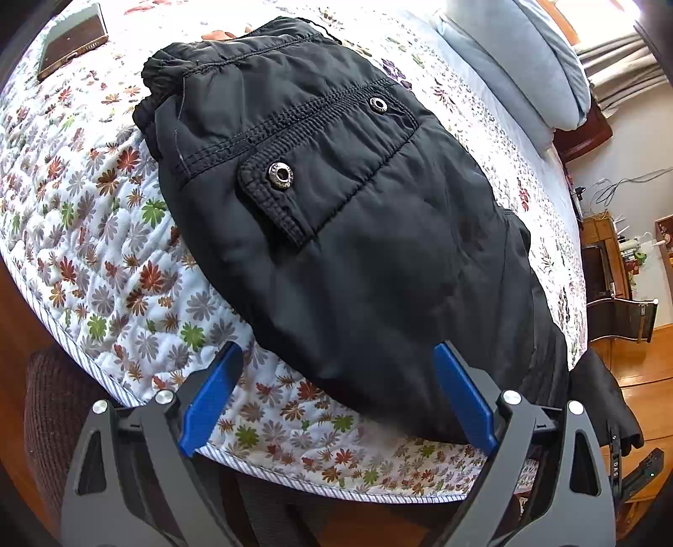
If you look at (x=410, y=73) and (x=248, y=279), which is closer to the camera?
(x=248, y=279)

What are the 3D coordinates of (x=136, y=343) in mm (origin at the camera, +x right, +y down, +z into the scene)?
(-137, 45, 133)

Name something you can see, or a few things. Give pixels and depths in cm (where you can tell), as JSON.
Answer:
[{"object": "black padded pants", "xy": [336, 219], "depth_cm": 14.6}, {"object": "floral quilted bed", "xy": [105, 235]}]

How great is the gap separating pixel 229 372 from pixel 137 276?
0.100 m

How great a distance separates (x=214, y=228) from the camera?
11.3cm

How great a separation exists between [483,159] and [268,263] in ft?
1.446

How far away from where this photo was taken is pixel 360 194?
0.155 meters

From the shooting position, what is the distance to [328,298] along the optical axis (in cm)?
13.9

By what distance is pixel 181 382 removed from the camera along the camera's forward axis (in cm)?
14.4

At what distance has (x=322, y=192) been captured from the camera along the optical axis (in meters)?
0.144

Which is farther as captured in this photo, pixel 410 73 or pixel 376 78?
pixel 410 73

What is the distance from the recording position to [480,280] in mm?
202

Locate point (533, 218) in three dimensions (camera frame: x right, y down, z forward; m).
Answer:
(0.449, -0.137, 0.462)

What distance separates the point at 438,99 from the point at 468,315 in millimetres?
377

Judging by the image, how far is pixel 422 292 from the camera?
0.549ft

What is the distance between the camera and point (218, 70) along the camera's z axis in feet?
0.333

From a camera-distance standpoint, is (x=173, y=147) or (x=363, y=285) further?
(x=363, y=285)

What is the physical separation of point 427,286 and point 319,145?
0.380 feet
